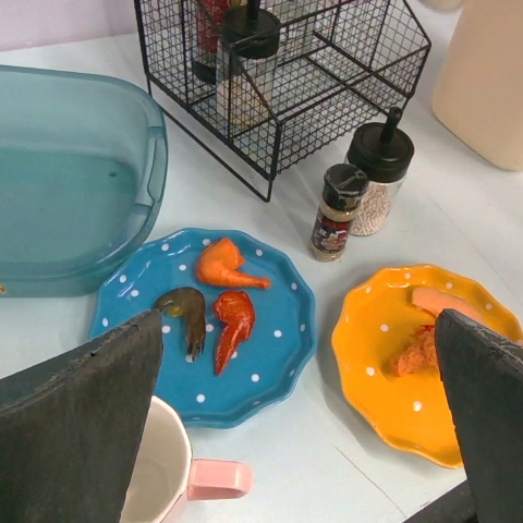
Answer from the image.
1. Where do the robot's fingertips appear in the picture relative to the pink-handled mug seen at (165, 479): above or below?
above
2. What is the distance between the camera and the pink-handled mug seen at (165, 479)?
269 mm
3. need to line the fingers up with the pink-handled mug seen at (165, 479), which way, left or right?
left
